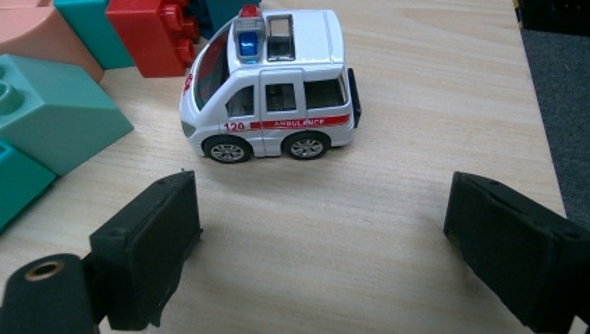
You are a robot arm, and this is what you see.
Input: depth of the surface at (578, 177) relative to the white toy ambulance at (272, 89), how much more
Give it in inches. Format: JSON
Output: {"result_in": 26.7}
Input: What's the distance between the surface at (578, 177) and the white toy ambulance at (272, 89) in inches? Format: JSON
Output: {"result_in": 39.3}
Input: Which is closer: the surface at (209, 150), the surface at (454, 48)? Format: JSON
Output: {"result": "surface at (209, 150)"}
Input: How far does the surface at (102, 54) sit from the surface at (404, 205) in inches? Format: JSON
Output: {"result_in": 5.5}
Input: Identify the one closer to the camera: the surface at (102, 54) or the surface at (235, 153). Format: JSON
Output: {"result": "surface at (235, 153)"}
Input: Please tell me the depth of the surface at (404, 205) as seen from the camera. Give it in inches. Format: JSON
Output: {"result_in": 4.2}
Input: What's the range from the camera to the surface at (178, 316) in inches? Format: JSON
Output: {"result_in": 3.5}
